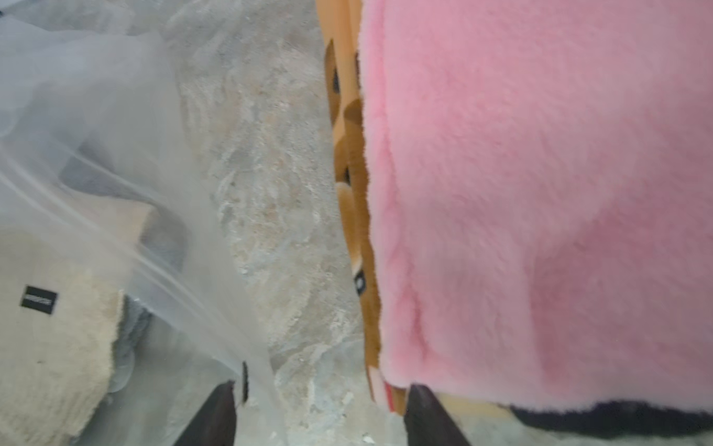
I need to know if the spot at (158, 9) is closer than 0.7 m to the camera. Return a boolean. true
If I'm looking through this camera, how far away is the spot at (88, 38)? about 0.472 m
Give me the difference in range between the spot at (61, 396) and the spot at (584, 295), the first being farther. about 0.181 m
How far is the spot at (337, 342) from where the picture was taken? about 0.299 m
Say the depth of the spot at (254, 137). about 0.357 m
